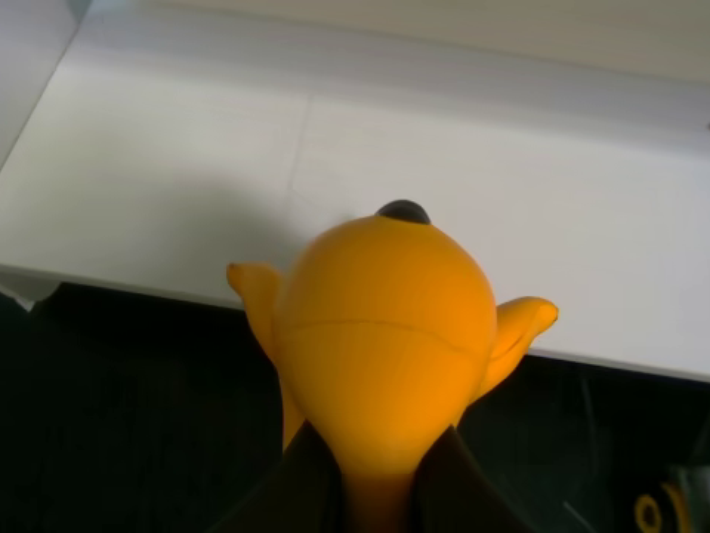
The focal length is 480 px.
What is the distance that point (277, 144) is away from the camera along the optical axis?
0.27 m

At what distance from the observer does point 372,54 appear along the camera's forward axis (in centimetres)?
30.2

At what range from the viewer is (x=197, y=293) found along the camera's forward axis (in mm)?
232

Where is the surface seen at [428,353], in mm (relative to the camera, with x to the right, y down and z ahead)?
(12, 14, 77)

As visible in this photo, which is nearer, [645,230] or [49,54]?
[645,230]

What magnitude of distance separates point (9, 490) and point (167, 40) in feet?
0.94

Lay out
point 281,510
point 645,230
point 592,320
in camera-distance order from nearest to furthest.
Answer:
point 281,510 → point 592,320 → point 645,230

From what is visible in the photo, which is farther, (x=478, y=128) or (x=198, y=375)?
(x=198, y=375)

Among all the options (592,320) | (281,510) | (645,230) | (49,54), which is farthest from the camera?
(49,54)

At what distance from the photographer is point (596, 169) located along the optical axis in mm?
274

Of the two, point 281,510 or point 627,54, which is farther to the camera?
point 627,54

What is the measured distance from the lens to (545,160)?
0.901ft

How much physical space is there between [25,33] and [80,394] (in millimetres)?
213

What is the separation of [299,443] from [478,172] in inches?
8.76

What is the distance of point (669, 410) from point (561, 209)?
16.4 cm

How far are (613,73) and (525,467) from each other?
0.830ft

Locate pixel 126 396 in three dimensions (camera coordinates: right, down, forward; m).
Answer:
(-0.144, 0.082, 0.300)

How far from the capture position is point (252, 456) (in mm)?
289

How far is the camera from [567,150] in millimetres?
278

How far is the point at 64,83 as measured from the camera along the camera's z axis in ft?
0.93

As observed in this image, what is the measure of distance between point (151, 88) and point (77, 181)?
0.07 meters

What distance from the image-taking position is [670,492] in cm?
26.6

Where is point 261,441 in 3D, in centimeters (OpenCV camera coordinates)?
(-5.7, 10.7, 29.2)
